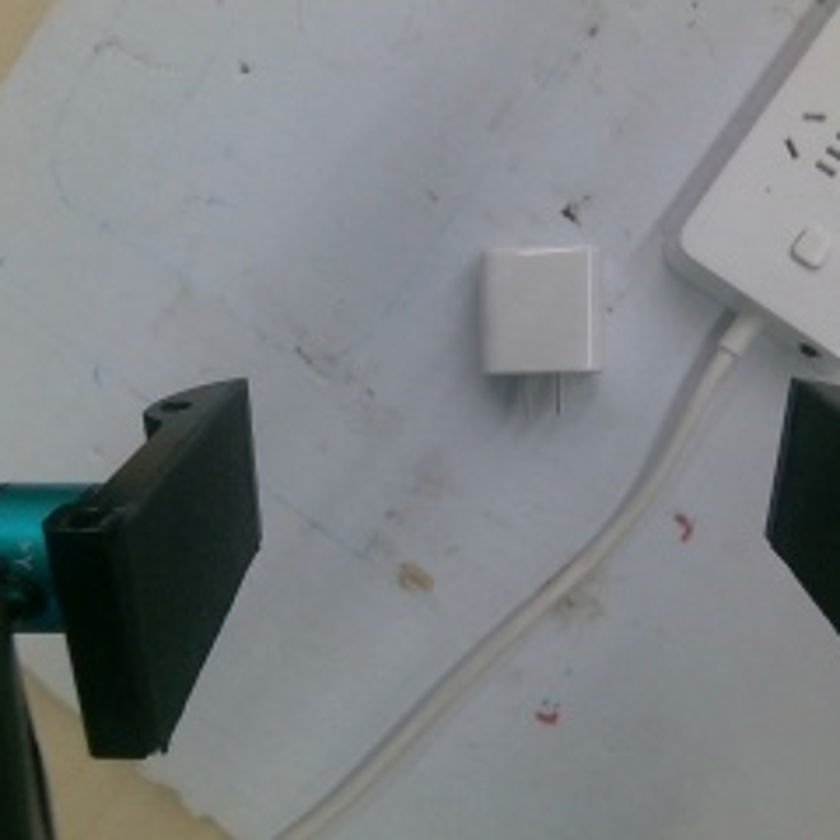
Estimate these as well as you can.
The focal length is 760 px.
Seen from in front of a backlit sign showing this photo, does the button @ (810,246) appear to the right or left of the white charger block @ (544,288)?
Right.
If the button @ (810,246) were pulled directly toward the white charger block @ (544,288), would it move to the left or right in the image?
Left.
